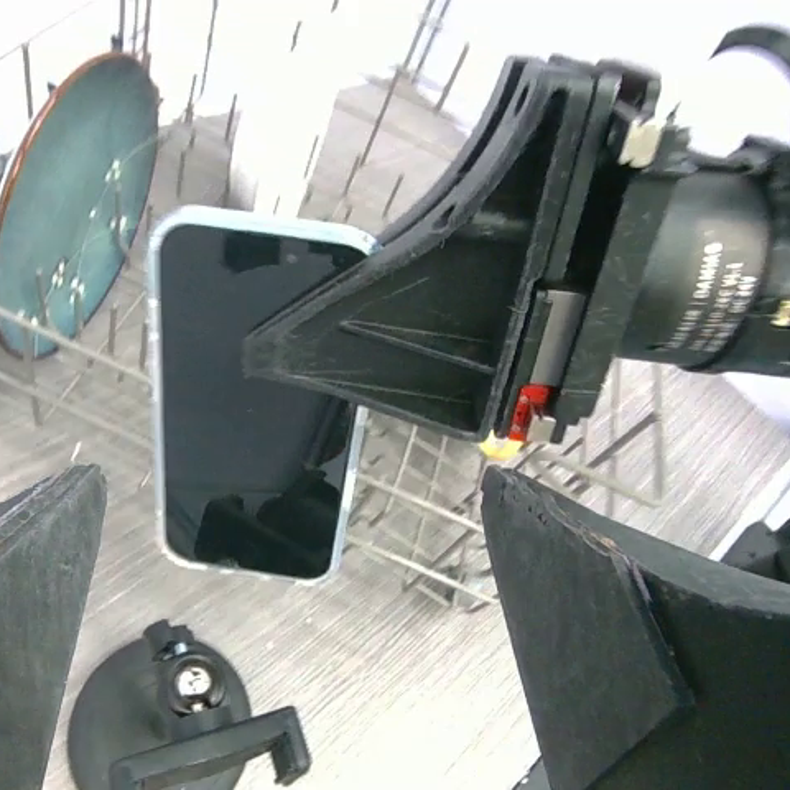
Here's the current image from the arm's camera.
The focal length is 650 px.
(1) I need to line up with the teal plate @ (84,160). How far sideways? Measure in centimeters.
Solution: 14.5 to the left
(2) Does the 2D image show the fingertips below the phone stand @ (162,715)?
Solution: no
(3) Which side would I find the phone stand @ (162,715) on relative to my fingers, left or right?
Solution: left
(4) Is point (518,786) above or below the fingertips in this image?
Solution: below
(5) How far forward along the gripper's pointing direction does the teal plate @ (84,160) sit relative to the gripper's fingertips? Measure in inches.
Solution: 12.7
